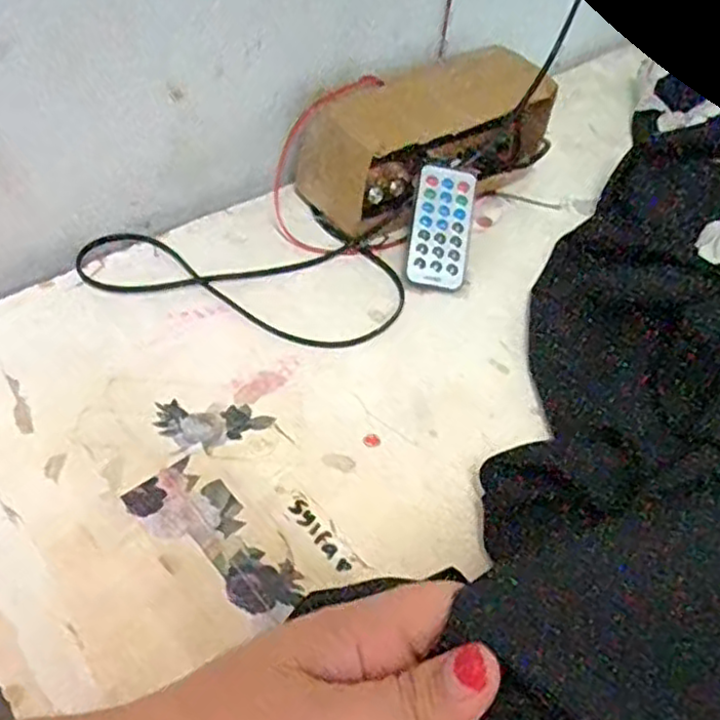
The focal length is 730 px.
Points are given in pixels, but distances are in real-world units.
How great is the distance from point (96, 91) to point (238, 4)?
101mm

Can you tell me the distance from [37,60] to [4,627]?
0.892 feet

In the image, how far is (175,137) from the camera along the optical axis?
465mm

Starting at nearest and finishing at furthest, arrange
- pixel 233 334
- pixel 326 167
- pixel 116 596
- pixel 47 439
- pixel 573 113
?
pixel 116 596 → pixel 47 439 → pixel 233 334 → pixel 326 167 → pixel 573 113

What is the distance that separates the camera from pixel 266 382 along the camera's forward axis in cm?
42.0

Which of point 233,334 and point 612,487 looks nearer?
point 612,487

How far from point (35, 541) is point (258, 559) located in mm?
106

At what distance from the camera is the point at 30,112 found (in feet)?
1.260

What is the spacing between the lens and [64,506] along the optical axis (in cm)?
35.9

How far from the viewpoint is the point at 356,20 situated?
0.500 meters

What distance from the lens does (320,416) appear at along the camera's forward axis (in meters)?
0.408

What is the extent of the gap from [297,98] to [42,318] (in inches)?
8.89

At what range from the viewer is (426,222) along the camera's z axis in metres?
0.488

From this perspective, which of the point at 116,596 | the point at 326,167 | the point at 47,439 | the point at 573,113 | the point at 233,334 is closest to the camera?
the point at 116,596

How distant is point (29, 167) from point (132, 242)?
3.35 inches

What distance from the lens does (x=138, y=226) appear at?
486 millimetres

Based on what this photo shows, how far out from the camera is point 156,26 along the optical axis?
40.8 centimetres

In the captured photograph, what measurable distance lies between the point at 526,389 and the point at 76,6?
12.50 inches

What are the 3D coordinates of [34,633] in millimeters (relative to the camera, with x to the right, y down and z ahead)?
(-143, 120, 320)

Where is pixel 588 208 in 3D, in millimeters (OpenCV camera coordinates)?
(174, -115, 556)

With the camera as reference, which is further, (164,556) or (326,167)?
(326,167)

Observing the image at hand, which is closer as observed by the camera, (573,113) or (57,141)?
(57,141)

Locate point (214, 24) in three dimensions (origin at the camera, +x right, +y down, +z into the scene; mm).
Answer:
(-86, -199, 432)
